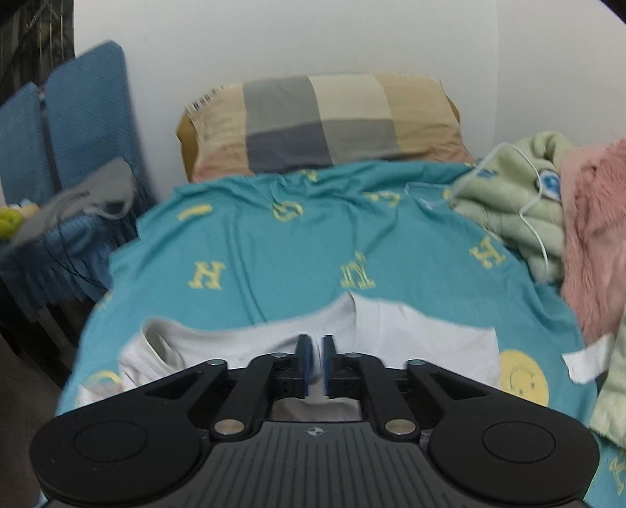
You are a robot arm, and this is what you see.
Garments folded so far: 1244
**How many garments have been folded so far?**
1244 garments

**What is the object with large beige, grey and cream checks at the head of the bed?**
A pillow

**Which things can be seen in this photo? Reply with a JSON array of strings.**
["black gripper", "white garment", "turquoise bedding with yellow letters", "checked pillow", "blue chair", "grey cloth", "pale green garment with a white cord", "fluffy pink fabric"]

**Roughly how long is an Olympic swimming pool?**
50 metres

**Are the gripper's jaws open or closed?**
The gripper is almost fully closed, with only a narrow gap between its jaws.

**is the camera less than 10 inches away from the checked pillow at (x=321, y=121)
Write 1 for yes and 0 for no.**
0

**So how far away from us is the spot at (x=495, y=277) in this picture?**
It's 12.0 inches away.

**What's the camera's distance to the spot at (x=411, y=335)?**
I'd say 8.0 inches.

